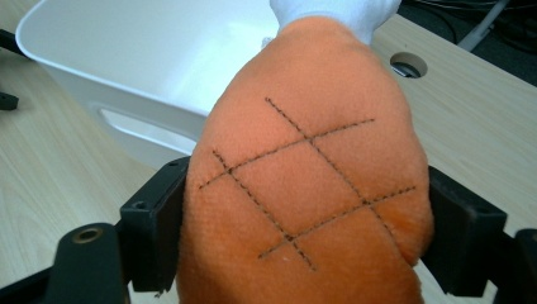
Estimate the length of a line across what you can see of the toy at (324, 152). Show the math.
Actual size ≈ 6.2 cm
Endpoints: (194, 152), (423, 152)
Size in pixels = 423 - 194 = 229 px
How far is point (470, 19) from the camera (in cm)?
153.3
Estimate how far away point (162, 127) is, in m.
0.172
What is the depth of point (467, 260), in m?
0.066
